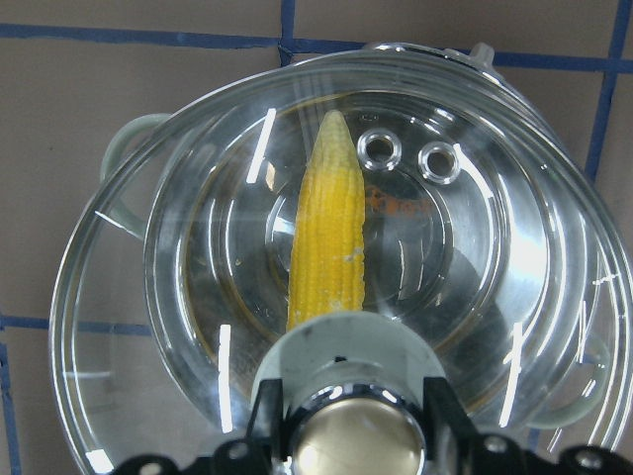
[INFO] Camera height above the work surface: 36.2 cm
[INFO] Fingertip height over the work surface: 22.1 cm
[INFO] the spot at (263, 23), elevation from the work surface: 0.0 cm
